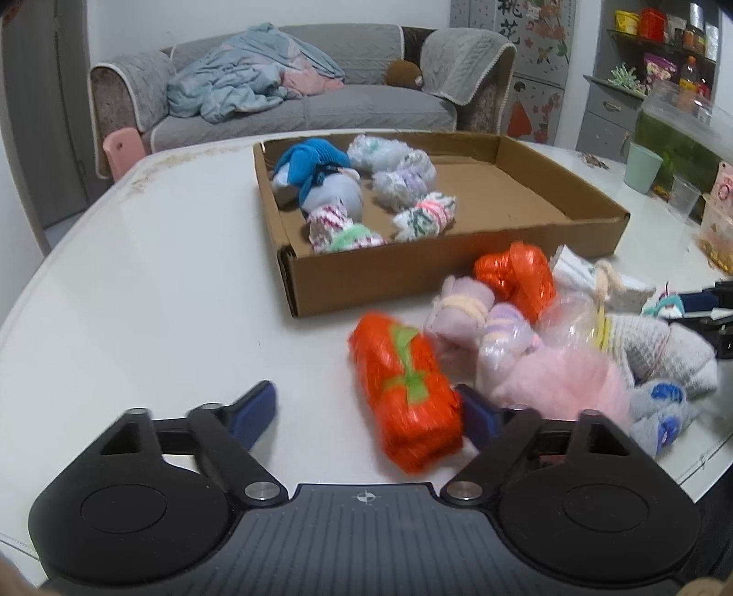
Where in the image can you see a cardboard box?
(458, 271)

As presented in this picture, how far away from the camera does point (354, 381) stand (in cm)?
18.0

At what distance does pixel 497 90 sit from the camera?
111.5 cm

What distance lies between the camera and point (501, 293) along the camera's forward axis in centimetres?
19.4

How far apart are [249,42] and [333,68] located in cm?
43.2

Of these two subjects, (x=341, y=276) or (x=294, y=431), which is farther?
(x=341, y=276)

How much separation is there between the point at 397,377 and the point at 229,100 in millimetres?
1253

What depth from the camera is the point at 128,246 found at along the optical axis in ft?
0.896

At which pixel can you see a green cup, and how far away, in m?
(644, 168), 0.448 m

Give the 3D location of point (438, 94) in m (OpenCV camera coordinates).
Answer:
(0.312, -0.935, 1.244)

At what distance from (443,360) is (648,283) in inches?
10.30

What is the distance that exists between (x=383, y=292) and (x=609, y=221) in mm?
224

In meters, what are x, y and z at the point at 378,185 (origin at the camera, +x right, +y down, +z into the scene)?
(0.011, -0.115, 0.299)

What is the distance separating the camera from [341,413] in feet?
0.545

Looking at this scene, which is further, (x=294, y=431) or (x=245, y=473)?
(x=294, y=431)

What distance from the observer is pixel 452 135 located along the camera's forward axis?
0.396 m

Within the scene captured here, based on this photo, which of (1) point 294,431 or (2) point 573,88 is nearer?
(1) point 294,431

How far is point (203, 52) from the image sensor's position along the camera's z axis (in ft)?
3.832

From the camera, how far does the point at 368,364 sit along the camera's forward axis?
0.143 metres
